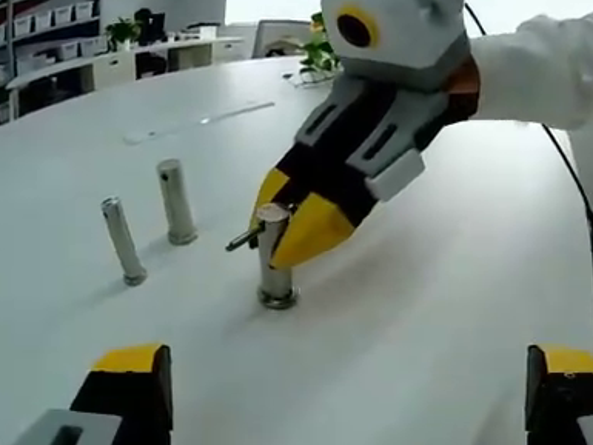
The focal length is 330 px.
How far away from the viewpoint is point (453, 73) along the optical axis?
15.9cm

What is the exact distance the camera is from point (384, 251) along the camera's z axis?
10.03 inches

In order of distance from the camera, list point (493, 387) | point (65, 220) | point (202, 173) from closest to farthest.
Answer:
point (493, 387), point (65, 220), point (202, 173)

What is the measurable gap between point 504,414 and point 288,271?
157 millimetres

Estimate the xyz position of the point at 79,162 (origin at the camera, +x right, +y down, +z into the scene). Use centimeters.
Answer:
(-31.5, -8.0, 38.7)

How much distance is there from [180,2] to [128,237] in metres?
5.62

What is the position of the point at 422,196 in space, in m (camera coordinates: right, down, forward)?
(0.135, -0.028, 0.330)

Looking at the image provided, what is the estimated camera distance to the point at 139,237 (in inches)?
10.23

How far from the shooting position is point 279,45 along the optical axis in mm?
1868

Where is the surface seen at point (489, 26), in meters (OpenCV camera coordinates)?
(1.370, -1.451, 1.768)

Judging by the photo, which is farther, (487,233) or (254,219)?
(487,233)

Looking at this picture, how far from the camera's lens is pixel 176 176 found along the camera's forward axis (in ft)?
0.75

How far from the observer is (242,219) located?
0.29 meters

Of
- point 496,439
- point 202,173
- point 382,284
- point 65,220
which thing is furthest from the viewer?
point 202,173

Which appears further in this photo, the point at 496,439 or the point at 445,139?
the point at 445,139

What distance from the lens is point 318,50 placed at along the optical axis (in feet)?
2.66

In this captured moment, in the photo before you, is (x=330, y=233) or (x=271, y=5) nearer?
(x=330, y=233)

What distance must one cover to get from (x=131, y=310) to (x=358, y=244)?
0.18 meters

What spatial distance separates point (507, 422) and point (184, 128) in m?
0.54

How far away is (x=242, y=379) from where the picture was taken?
162mm

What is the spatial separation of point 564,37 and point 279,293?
0.28 metres

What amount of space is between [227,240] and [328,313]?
106mm

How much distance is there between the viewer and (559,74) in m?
0.16
